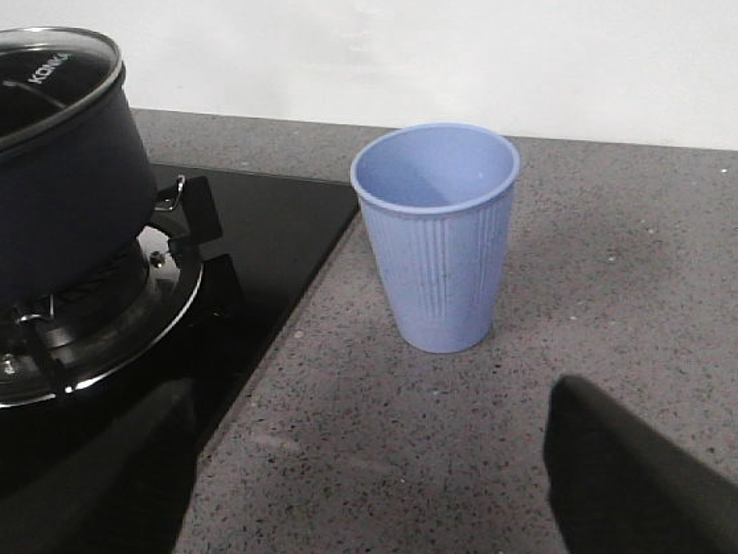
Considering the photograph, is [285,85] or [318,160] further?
[285,85]

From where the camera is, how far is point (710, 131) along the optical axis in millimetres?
486

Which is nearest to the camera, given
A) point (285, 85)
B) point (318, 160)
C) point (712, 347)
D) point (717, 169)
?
point (712, 347)

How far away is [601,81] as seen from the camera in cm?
48.8

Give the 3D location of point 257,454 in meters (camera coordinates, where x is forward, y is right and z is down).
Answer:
(0.328, -0.055, 0.088)

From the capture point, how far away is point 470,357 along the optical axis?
0.359 metres

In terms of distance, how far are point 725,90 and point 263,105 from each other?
0.387 meters

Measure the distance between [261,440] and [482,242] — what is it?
0.490 ft

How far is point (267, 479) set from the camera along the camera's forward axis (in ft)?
1.037

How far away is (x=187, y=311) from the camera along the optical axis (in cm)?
40.6

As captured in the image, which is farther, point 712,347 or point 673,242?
point 673,242

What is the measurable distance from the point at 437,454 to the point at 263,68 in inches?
15.88

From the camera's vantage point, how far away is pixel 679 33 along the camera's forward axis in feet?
1.461

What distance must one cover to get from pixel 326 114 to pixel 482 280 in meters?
0.323

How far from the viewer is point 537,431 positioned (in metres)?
0.319

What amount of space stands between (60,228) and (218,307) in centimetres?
11.5

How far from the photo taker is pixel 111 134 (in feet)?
1.084

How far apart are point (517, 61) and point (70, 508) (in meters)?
0.490

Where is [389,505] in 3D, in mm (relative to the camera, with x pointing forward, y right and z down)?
(298, 9, 103)

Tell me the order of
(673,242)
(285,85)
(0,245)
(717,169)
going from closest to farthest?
(0,245)
(673,242)
(717,169)
(285,85)

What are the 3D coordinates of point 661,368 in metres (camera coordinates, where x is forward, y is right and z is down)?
(0.338, 0.152, 0.047)

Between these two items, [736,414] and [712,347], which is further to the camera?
[712,347]

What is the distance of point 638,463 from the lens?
84 mm
